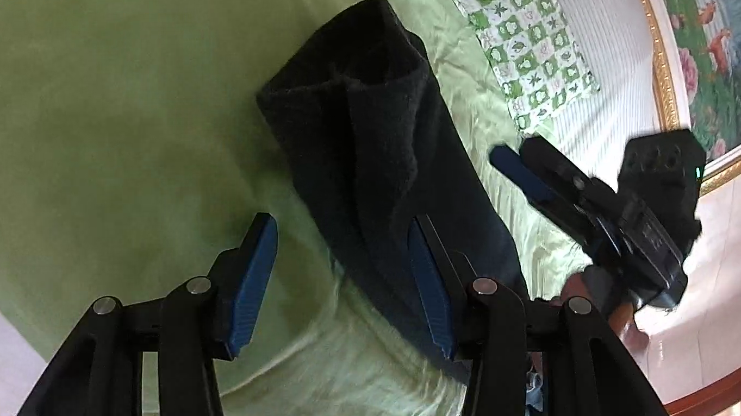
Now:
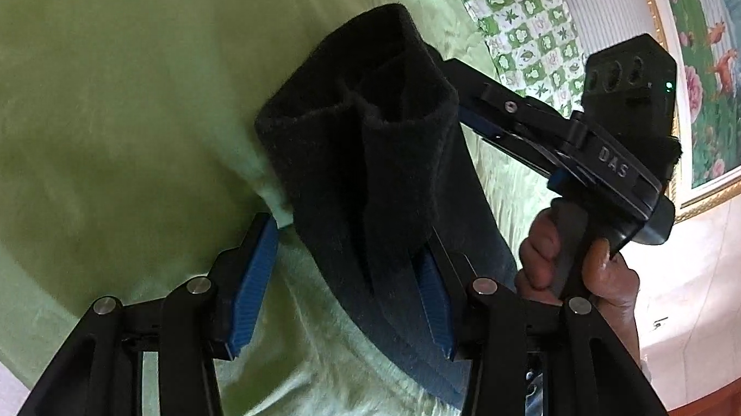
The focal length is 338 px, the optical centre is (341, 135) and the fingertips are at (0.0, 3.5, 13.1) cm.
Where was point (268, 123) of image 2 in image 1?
[267, 94]
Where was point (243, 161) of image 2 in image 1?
[247, 133]
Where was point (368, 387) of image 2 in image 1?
[372, 351]
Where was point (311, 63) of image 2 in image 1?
[306, 51]
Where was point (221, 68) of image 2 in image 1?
[227, 54]
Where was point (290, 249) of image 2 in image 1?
[292, 203]
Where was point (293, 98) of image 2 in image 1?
[290, 79]
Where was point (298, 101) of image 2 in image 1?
[295, 81]
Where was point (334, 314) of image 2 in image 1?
[335, 274]
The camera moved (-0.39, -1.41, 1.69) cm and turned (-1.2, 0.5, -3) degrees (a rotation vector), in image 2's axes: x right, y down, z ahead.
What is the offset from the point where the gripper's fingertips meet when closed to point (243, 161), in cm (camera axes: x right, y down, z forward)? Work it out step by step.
Same point in image 1: (247, 133)
Lens distortion: small
Without the rotation = (247, 133) rotated by (1.2, -0.5, 3) degrees = (244, 121)
Shift in y = 121 - 161 = -40 px
Pixels from centre = 121 - 135 = -14 px
Depth = (focal length * move down - pixels from centre * move ahead) / shift = (338 * (-1.41) - (-14) * 1.69) / (-40) = (-476.58 - (-23.66)) / (-40) = -452.92 / (-40) = 11.3 cm
Right of the camera = (x - centre x) * depth / focal length = (243 - 341) * 11.3 / 338 = -3.3 cm
Down from the camera = (y - centre y) * depth / focal length = (161 - 135) * 11.3 / 338 = 0.9 cm
Offset = (right, down, depth) - fingertips = (-3.3, 0.9, 11.3) - (0.0, 3.5, 13.1) = (-3.3, -2.6, -1.8) cm
Between the fingers? no
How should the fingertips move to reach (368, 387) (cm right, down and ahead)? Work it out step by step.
Same point in image 1: (372, 351)
Lens distortion: too large to triangulate
Estimated depth ≈ 12.2 cm
Right of the camera ≈ 1.3 cm
Down from the camera ≈ 11.5 cm
Offset = (right, down, depth) - fingertips = (1.3, 11.5, 12.2) - (0.0, 3.5, 13.1) = (1.3, 8.0, -0.9) cm
Between the fingers? no
